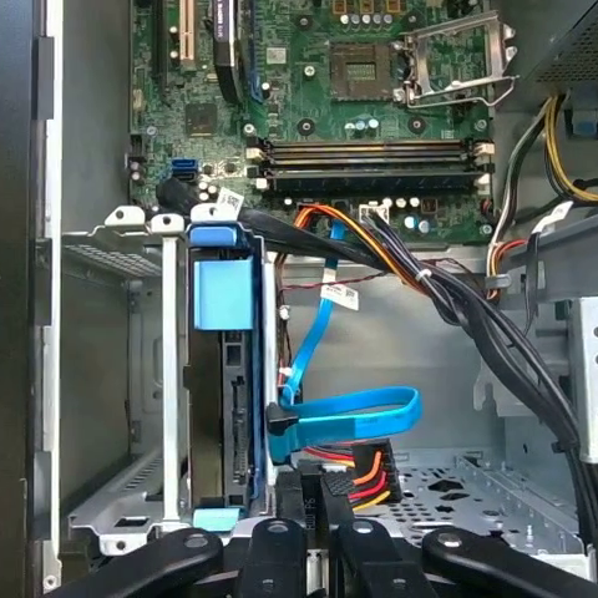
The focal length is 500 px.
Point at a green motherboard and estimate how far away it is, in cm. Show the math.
Position in the image: (323, 67)
Edges: (132, 122), (488, 122)
Size in the image = 488 - 132 = 356 px
True size ≈ 24.2 cm
Distance from the camera = focal length × true size / size in the image = 500 × 24.2 / 356 = 34.0 cm
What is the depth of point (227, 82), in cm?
28.6
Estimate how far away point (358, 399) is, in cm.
21.2
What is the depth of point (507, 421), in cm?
31.8
